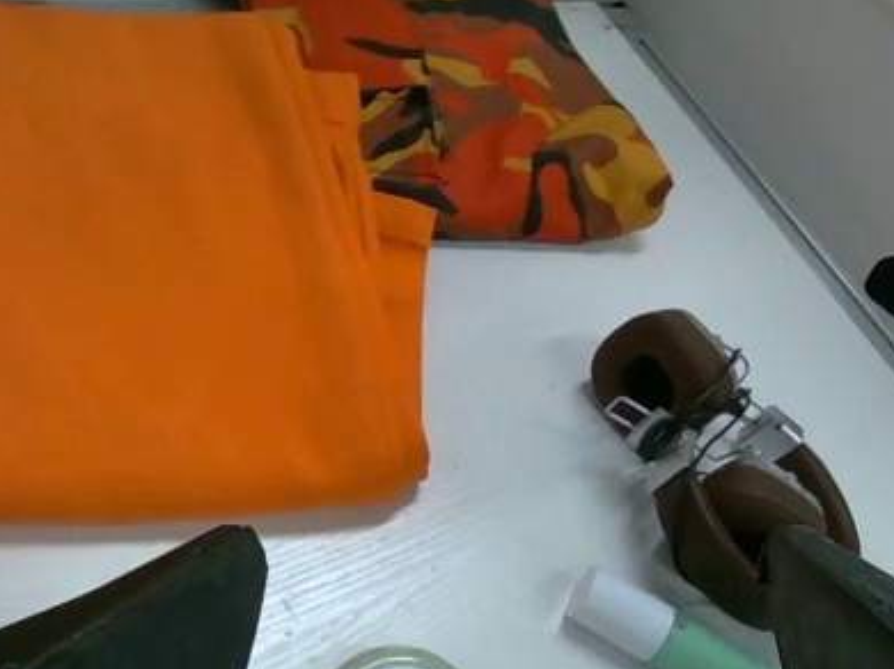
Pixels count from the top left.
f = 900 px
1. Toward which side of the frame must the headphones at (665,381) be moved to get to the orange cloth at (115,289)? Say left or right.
Left
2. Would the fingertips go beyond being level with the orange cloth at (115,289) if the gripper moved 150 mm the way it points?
Nope
